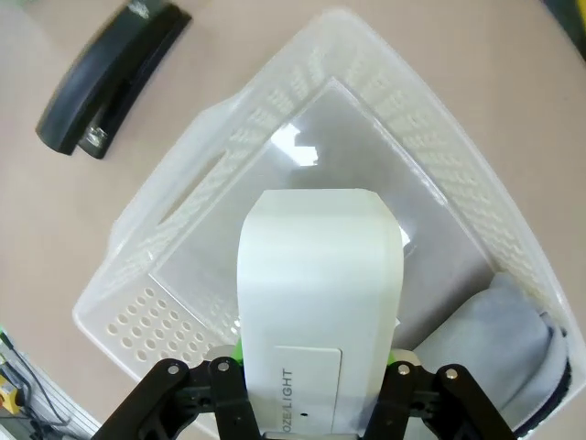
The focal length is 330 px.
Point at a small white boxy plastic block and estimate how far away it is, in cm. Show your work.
Pixel: (320, 251)
Edges: (240, 311), (396, 311)
Apparent size = 396 - 240 = 156 px
Physical size ≈ 4.1 cm
Distance = focal length · physical size / apparent size = 330 · 4.1 / 156 = 8.7 cm
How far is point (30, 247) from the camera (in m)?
0.280
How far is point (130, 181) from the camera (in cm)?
23.3
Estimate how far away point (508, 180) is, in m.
0.177
